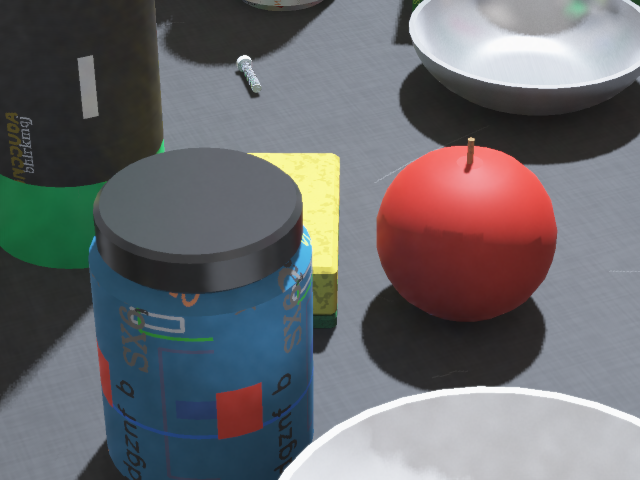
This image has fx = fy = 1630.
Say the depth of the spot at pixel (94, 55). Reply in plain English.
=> Maybe 62.3 cm.
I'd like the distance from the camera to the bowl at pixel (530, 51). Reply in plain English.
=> Its depth is about 82.4 cm.
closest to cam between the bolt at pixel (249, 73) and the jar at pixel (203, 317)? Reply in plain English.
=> The jar sits closer.
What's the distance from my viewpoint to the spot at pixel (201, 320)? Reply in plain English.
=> Roughly 50.6 cm.
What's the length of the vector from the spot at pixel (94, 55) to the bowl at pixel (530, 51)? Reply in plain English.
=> Close to 27.9 cm.
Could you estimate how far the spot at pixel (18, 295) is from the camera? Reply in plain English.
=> I'd say 65.9 cm.
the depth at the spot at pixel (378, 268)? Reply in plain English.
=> Approximately 67.4 cm.
